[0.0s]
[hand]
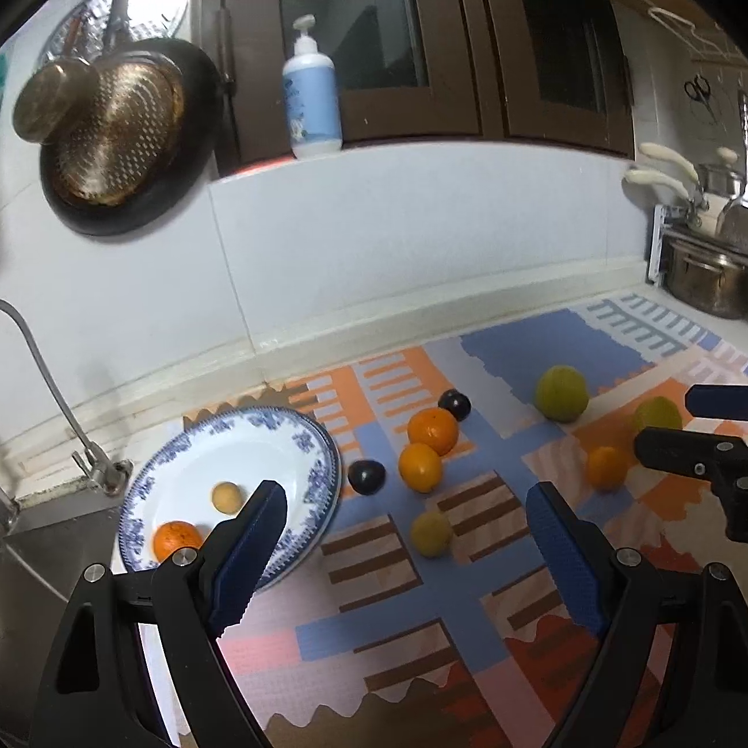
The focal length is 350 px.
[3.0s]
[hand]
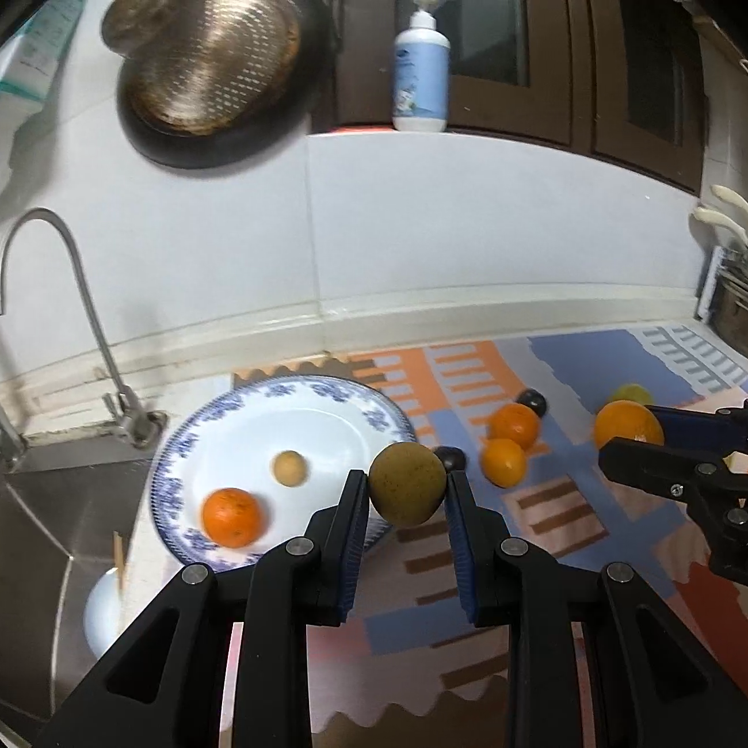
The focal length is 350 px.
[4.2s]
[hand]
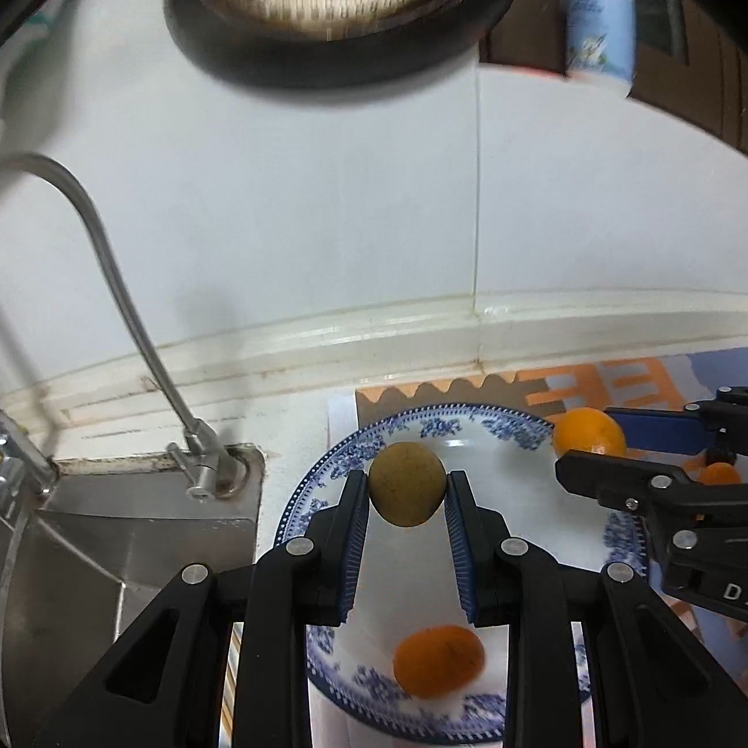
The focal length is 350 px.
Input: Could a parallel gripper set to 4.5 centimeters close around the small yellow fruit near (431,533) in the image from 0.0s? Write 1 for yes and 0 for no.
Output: 1
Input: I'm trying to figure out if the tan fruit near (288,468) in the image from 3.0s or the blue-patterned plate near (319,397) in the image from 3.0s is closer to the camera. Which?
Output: The tan fruit
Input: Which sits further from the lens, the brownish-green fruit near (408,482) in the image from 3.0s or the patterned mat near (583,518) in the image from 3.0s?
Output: The patterned mat
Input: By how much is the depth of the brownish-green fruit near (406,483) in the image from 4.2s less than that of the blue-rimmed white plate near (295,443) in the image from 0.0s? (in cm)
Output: 19.3 centimeters
